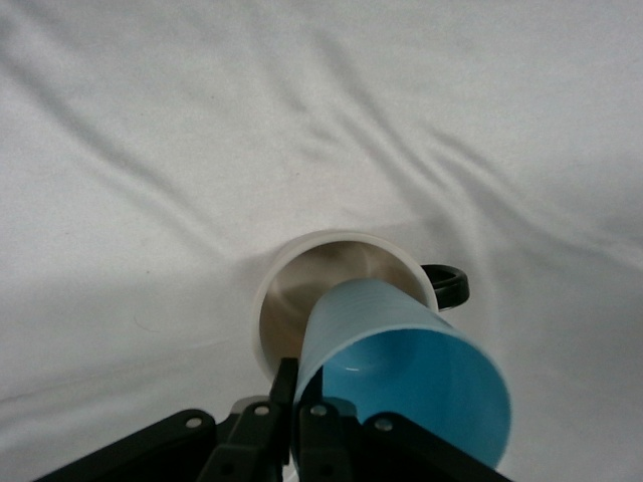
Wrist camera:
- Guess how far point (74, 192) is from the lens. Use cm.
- 25 centimetres
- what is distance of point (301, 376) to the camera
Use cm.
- 14 centimetres
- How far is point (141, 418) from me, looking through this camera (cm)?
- 27 centimetres
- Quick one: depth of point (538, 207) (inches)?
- 11 inches
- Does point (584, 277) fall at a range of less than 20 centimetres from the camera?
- nope
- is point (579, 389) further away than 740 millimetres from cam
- nope
